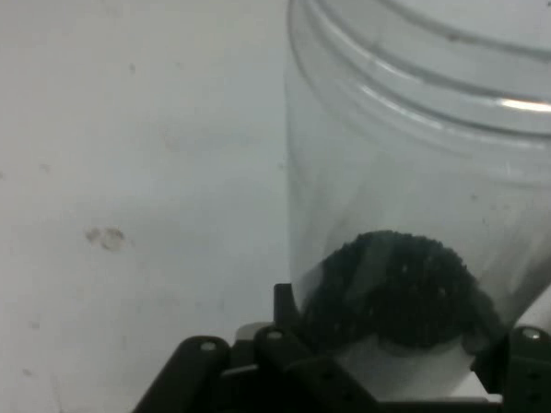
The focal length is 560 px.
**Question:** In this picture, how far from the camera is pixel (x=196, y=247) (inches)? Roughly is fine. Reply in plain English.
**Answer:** Somewhere near 11 inches.

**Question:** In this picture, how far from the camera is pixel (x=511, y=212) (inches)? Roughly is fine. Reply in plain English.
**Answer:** Somewhere near 11 inches.

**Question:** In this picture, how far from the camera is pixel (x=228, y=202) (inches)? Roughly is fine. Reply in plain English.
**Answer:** Somewhere near 12 inches.

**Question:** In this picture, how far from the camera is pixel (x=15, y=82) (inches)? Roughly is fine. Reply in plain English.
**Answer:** Somewhere near 14 inches.

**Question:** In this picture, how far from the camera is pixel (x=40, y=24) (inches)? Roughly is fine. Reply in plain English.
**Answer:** Somewhere near 15 inches.

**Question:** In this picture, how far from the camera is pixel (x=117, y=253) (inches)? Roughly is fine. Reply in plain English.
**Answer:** Somewhere near 11 inches.

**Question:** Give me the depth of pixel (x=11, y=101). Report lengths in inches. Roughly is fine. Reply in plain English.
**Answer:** Its depth is about 14 inches.

